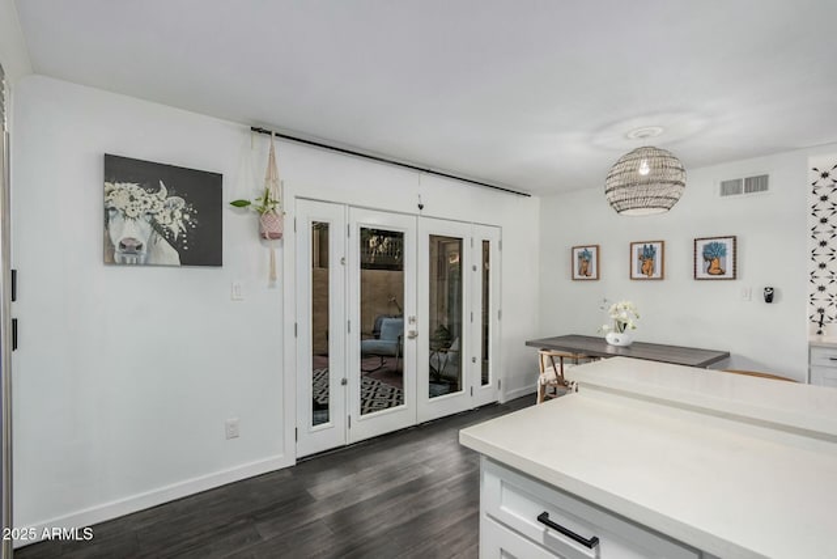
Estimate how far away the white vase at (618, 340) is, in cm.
361.7
